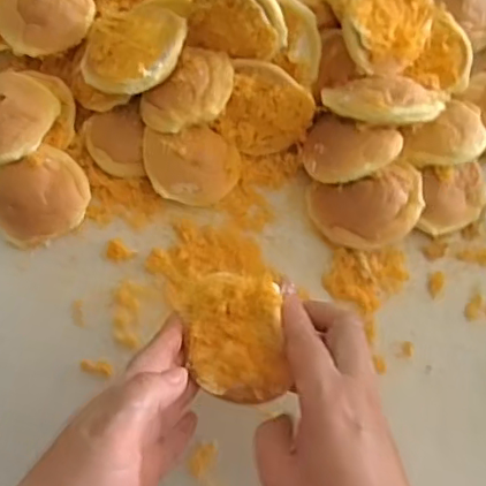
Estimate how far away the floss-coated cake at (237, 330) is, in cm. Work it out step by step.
Endpoints: (239, 274), (239, 404)
Real size ≈ 7.8 cm
Size in pixels = 404 - 274 = 130 px
Focal length ≈ 640 px
Depth = focal length · real size / size in pixels = 640 · 7.8 / 130 = 38.4 cm
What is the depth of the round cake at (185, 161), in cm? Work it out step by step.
Endpoints: (143, 166), (241, 166)
Real size ≈ 7.7 cm
Size in pixels = 241 - 143 = 98 px
Depth = focal length · real size / size in pixels = 640 · 7.7 / 98 = 50.3 cm
